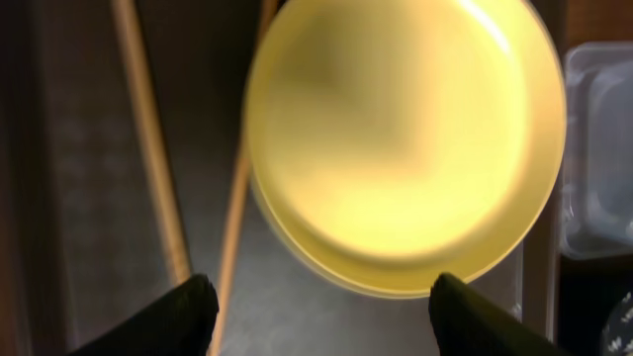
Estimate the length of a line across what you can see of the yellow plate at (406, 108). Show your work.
True span: about 18.0 cm
Edge pixels: (249, 148), (562, 148)
Span in pixels = 562 - 249 = 313 px
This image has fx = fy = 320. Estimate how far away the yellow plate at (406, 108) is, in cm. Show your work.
Depth = focal length * true span / span in pixels = 320 * 18.0 / 313 = 18.4 cm
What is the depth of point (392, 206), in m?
0.195
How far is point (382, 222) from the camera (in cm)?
19.4
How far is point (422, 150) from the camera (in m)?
0.196
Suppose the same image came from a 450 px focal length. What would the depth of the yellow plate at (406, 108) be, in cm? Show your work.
Depth = focal length * true span / span in pixels = 450 * 18.0 / 313 = 25.9 cm
